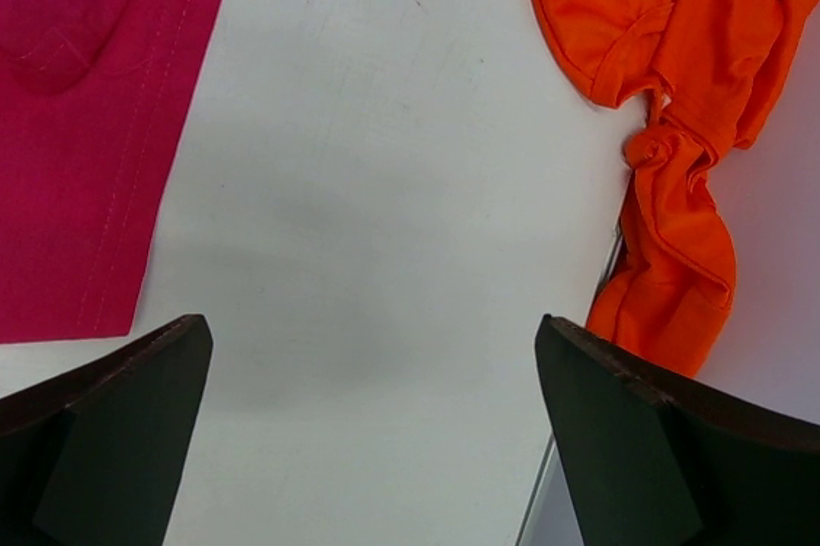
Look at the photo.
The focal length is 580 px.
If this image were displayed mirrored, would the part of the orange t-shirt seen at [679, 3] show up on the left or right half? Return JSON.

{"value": "left"}

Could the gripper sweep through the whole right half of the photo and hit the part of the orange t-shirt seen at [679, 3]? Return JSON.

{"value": "yes"}

